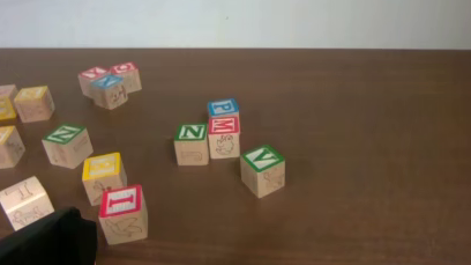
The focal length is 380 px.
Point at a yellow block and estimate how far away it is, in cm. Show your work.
Location: (101, 164)
Edges: (84, 169), (120, 162)
Apparent span = √((120 − 84)² + (169 − 162)²) = 37 px
Actual span ≈ 3.1 cm
Depth = focal length × actual span ÷ apparent span = 380 × 3.1 ÷ 37 = 31.8 cm
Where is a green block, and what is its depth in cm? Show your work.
Location: (193, 132)
Edges: (177, 132), (207, 132)
Apparent span = 207 − 177 = 30 px
Actual span ≈ 3.0 cm
Depth = focal length × actual span ÷ apparent span = 380 × 3.0 ÷ 30 = 38.0 cm
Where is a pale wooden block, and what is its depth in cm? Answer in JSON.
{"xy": [25, 204], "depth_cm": 29.4}
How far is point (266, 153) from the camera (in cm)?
34.1
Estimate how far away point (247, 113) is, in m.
0.459
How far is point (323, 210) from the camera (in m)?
0.324
